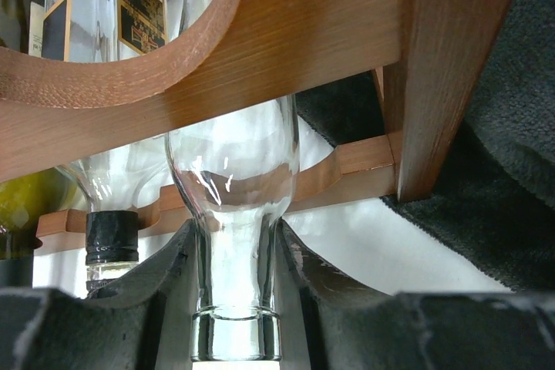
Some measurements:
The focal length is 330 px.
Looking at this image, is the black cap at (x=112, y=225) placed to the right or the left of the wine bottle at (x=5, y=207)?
Right.
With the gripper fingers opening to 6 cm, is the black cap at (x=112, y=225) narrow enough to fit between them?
Yep.
